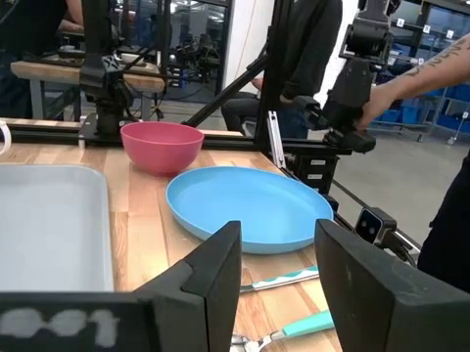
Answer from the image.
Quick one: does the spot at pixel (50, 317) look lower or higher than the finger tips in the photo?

Lower.

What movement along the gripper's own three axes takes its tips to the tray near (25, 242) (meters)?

Left: 0.272m, down: 0.137m, forward: 0.216m.

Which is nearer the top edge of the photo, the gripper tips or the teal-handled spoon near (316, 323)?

The gripper tips.

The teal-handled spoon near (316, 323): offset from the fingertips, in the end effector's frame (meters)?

Right: 0.052m, down: 0.185m, forward: 0.148m.

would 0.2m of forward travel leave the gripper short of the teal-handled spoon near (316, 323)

No.

